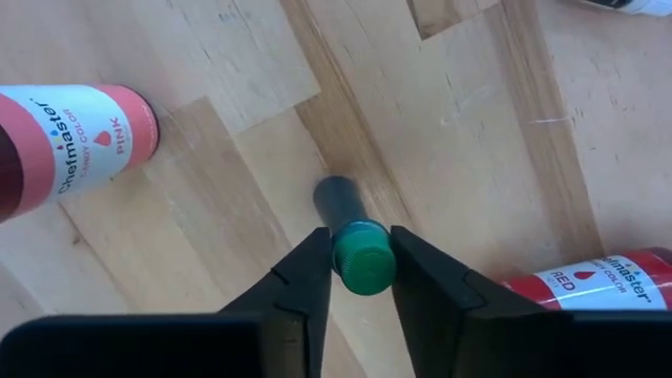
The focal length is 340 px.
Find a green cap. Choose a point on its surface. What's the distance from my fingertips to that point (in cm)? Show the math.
Where the fingertips would meet: at (366, 247), depth ~ 10.9 cm
Green cap: at (364, 263), depth ~ 9.1 cm
Ahead = object depth - fingertip depth = 9.1 - 10.9 = -1.8 cm
Right of the fingertips ~ -0.2 cm
Down from the fingertips ~ 0.1 cm
Straight-line distance = sqrt(ahead**2 + right**2 + down**2) = sqrt((-1.8)**2 + (-0.2)**2 + 0.1**2) = 1.8 cm
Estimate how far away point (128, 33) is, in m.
0.135
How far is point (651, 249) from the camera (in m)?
0.148
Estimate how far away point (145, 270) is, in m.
0.166
